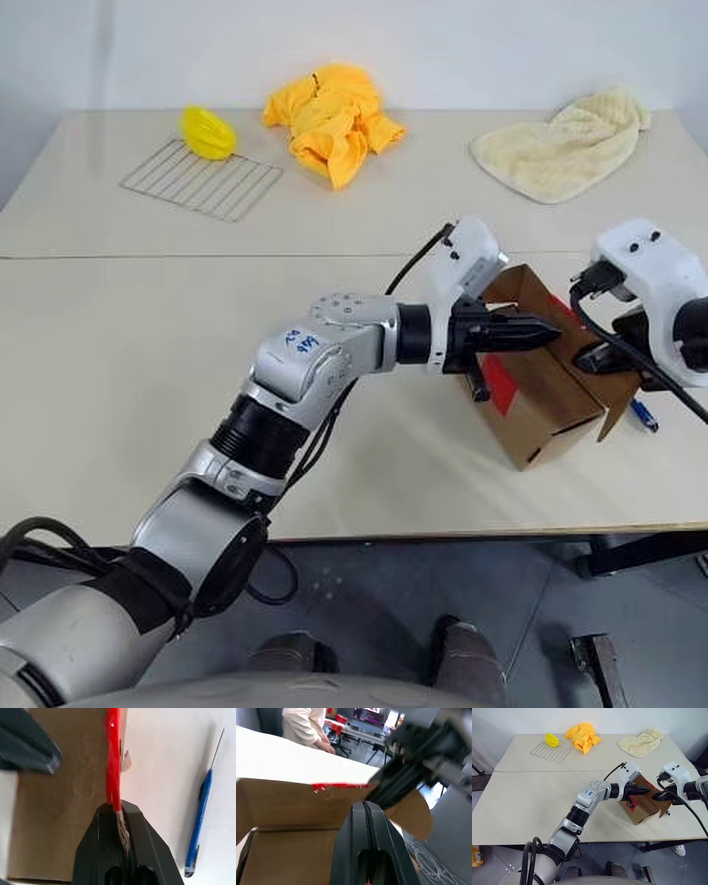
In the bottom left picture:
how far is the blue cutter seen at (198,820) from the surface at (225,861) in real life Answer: My estimate is 6 centimetres.
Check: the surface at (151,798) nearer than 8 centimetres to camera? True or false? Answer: false
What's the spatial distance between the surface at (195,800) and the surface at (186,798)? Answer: About 1 centimetre, straight-line.
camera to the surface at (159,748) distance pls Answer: 20 centimetres from the camera.
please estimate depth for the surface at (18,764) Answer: That's 7 centimetres.
